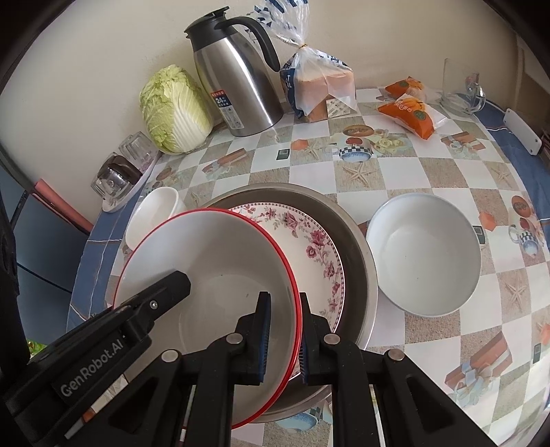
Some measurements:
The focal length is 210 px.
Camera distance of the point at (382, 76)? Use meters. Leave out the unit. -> 0.333
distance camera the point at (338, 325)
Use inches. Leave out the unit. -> 5.5
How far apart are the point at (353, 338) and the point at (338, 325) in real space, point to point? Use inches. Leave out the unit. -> 0.6
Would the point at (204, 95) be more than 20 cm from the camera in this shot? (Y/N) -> Y
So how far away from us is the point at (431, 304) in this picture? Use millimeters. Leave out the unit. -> 152
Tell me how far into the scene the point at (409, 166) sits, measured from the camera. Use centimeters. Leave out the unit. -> 24.2
